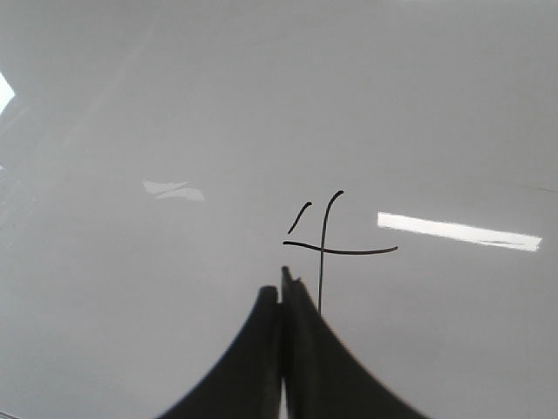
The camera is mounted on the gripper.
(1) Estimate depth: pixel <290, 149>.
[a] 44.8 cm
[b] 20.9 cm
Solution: [a] 44.8 cm
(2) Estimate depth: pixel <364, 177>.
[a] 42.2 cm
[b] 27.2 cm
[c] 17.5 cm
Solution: [a] 42.2 cm
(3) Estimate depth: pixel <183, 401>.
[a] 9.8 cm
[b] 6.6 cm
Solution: [b] 6.6 cm
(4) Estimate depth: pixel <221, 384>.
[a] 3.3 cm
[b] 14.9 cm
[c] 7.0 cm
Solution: [c] 7.0 cm
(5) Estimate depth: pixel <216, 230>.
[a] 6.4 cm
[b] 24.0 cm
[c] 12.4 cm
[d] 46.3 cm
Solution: [d] 46.3 cm
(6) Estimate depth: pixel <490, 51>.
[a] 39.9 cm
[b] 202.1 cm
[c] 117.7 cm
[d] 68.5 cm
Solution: [a] 39.9 cm
